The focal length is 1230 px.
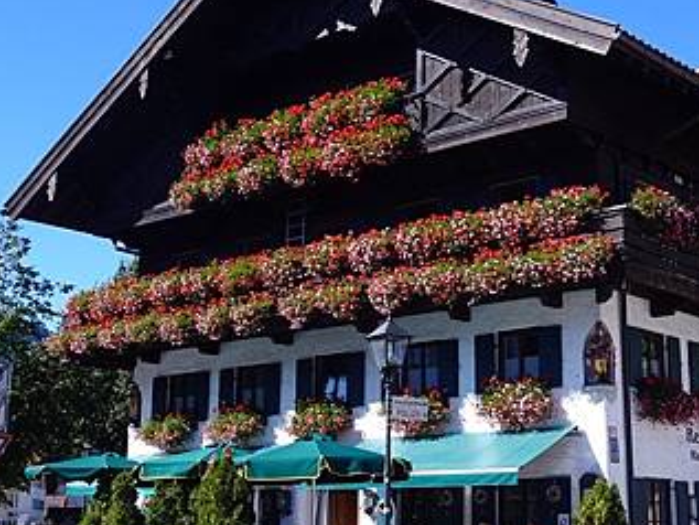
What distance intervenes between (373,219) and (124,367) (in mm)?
9246

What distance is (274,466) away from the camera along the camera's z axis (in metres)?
19.2

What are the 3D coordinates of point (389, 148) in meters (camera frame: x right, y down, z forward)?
(0.78, -2.22, 24.07)

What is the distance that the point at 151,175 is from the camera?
3121 centimetres

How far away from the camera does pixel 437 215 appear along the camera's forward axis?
24384 mm

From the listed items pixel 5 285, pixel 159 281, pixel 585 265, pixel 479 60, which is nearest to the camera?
pixel 585 265

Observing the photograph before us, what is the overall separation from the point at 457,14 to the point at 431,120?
215 cm

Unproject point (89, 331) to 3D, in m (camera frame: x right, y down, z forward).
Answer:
(-6.26, 1.68, 30.25)

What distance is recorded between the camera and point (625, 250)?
2019 cm

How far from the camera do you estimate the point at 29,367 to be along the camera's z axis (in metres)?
39.6

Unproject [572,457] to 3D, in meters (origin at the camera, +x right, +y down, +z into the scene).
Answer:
(3.85, 3.38, 21.08)

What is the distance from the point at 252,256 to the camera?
27.1 m

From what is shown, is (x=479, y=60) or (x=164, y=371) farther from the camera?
(x=164, y=371)

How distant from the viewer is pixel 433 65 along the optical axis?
969 inches

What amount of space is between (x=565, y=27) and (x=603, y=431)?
690 cm

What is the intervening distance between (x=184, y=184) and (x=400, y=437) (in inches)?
333

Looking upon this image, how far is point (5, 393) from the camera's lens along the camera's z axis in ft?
73.3

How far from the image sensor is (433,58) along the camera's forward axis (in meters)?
24.7

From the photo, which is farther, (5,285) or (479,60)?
(5,285)

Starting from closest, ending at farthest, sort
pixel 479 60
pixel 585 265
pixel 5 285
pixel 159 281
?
pixel 585 265 → pixel 479 60 → pixel 159 281 → pixel 5 285

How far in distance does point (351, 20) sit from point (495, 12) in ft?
16.4

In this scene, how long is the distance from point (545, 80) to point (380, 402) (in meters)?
7.06
